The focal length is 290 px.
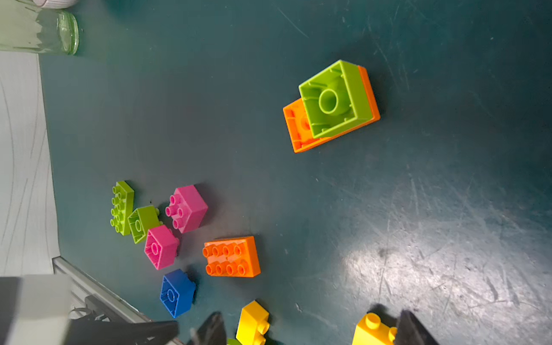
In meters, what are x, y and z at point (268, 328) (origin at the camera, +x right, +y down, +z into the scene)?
(-0.005, 0.130, 0.264)

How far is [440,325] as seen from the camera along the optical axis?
16.4 cm

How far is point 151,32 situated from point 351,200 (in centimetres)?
30.1

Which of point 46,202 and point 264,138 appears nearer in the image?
point 264,138

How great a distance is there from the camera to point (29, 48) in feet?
1.496

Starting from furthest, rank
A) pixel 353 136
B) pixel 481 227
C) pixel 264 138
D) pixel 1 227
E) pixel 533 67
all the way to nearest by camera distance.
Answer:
pixel 1 227
pixel 264 138
pixel 353 136
pixel 481 227
pixel 533 67

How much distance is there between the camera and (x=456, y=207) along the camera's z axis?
15.2 centimetres

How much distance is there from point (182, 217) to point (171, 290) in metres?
0.086

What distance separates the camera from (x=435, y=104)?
0.154 meters

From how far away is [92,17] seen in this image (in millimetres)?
453

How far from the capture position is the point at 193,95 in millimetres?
306

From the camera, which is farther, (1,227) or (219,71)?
(1,227)

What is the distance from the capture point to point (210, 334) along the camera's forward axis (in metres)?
0.095

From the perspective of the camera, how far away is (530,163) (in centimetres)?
12.8

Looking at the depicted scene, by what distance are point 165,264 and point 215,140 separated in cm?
15.6

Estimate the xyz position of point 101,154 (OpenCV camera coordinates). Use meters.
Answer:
(-0.266, -0.028, 0.475)

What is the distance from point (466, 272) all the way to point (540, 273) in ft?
0.108

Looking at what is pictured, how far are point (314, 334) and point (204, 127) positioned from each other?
20.3cm

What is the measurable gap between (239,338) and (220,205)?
11.4 cm

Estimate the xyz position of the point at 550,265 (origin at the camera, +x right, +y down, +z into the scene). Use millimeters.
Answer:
(133, 42, 127)

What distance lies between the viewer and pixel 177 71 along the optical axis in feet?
1.046

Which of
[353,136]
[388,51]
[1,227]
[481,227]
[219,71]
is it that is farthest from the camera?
[1,227]
